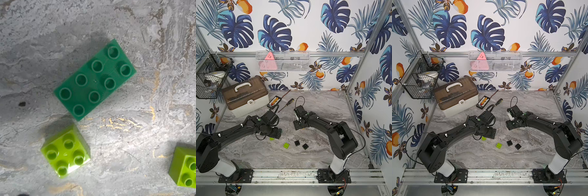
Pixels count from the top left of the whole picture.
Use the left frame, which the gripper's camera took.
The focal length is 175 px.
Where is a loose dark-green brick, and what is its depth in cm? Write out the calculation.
Position in the image: (95, 79)
Endpoints: (65, 106), (126, 55)
Size in the image = √((126 − 65)² + (106 − 55)²) = 80 px
Real size ≈ 6.0 cm
Distance = focal length × real size / size in the image = 175 × 6.0 / 80 = 13.1 cm
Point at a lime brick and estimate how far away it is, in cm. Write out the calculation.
Position in the image: (65, 151)
Endpoints: (55, 135), (78, 167)
Size in the image = √((78 − 55)² + (167 − 135)²) = 39 px
Real size ≈ 3.1 cm
Distance = focal length × real size / size in the image = 175 × 3.1 / 39 = 13.9 cm
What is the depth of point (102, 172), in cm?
17.5
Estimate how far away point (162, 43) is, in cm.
15.8
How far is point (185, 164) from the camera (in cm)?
16.5
